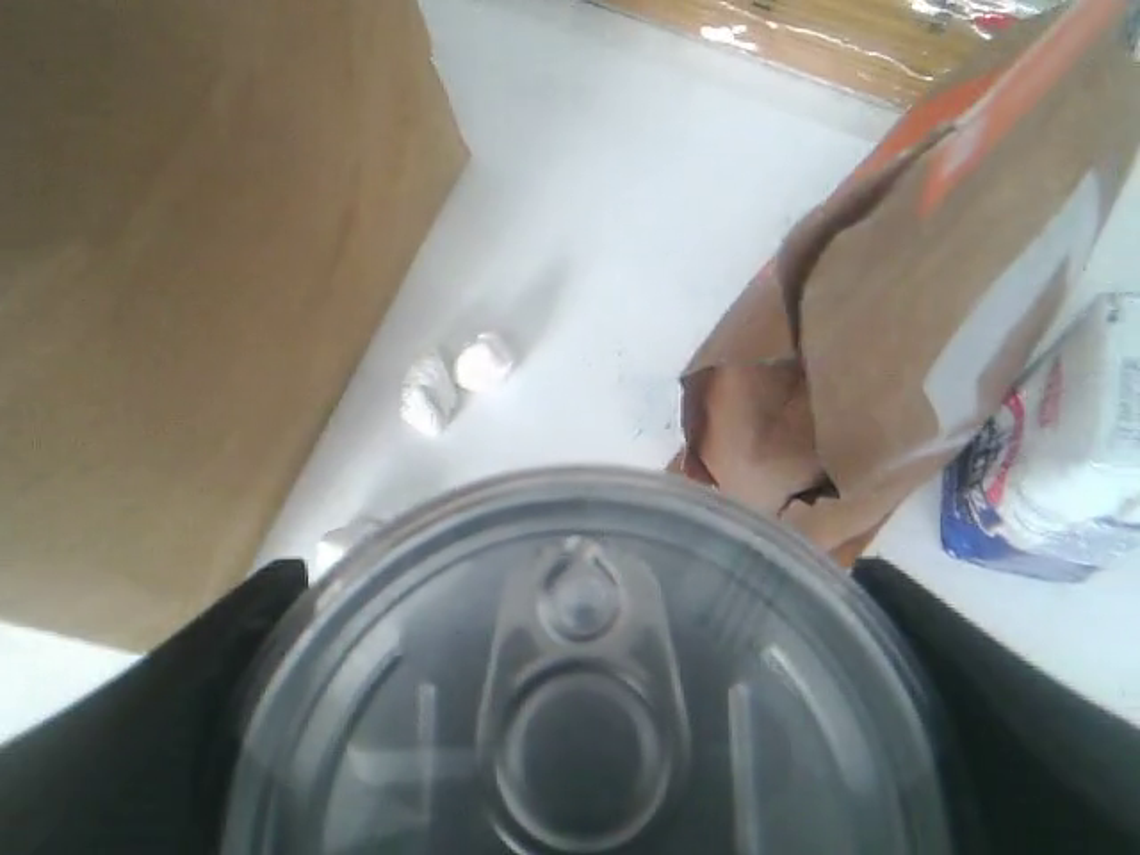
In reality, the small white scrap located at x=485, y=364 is 2.2 cm wide.
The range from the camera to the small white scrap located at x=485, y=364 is 29.8 cm.
